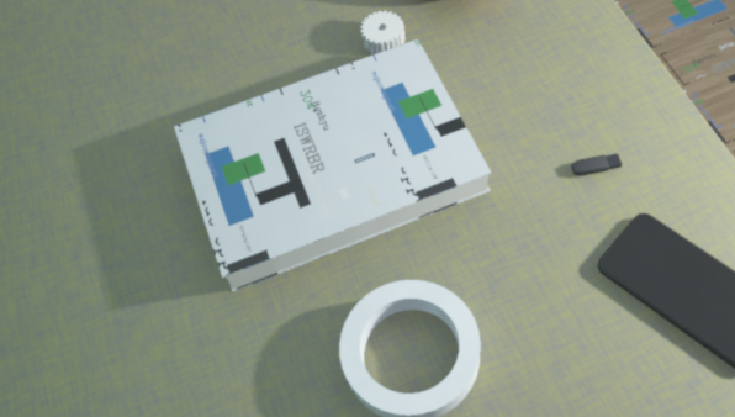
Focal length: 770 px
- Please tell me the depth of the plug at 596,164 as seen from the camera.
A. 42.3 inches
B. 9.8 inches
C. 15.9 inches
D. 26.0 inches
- D. 26.0 inches
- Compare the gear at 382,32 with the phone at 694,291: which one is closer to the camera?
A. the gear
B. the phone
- B. the phone
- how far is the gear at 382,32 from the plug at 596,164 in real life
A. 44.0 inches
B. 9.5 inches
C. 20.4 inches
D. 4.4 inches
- B. 9.5 inches
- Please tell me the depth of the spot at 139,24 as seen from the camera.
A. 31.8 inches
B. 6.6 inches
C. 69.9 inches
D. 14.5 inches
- A. 31.8 inches
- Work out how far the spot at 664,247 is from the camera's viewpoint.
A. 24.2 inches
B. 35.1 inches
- A. 24.2 inches
